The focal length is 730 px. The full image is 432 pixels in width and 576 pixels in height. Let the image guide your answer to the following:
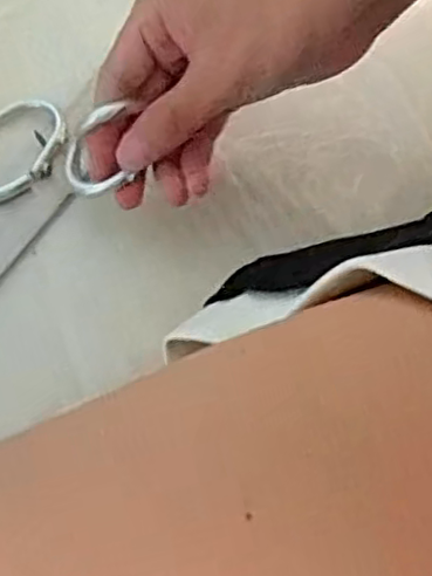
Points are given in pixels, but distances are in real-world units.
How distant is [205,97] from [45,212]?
0.094 meters

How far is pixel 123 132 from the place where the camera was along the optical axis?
31.8cm

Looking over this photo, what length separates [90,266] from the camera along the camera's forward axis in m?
0.338

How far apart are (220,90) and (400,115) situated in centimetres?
13.8

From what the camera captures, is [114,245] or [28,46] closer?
[114,245]

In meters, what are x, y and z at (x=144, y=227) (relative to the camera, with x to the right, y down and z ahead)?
(-0.034, -0.028, 0.349)

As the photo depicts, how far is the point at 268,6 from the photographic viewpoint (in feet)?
0.971

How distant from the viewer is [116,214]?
34.7 cm

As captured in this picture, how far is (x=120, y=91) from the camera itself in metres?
0.314

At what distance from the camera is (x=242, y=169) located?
366 millimetres

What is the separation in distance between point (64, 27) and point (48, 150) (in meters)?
0.107

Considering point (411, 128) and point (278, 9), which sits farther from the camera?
point (411, 128)

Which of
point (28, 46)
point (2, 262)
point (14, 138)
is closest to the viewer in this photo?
point (2, 262)

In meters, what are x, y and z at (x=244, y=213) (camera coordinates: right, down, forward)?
(0.013, -0.036, 0.362)

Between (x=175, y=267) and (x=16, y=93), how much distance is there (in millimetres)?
150

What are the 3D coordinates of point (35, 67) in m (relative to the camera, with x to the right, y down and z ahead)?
(-0.101, -0.122, 0.414)

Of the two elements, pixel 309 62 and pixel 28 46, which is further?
pixel 28 46

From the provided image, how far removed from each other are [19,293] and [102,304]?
38 millimetres

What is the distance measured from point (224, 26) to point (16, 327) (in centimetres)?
15.1

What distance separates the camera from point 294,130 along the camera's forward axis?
38.2 centimetres

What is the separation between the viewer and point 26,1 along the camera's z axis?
420 millimetres

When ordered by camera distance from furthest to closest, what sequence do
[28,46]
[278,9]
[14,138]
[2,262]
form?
[28,46]
[14,138]
[2,262]
[278,9]

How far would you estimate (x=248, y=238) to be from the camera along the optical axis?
35.8 cm
